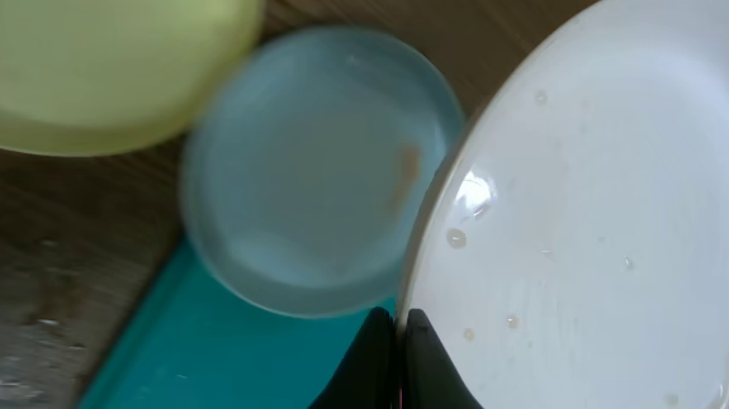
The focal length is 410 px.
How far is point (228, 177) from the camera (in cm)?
25.9
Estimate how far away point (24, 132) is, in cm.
21.1
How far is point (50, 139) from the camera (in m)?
0.216
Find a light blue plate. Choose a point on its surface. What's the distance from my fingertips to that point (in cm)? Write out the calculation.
Where the fingertips would meet: pixel (392, 327), depth ≈ 9.5 cm
Light blue plate: pixel (327, 132), depth ≈ 28.2 cm
Ahead = object depth − fingertip depth = 28.2 − 9.5 = 18.7 cm
Right of the fingertips ≈ -4.6 cm
Down from the fingertips ≈ -6.8 cm
Distance = √(ahead² + right² + down²) = √(18.7² + (-4.6)² + (-6.8)²) = 20.4 cm
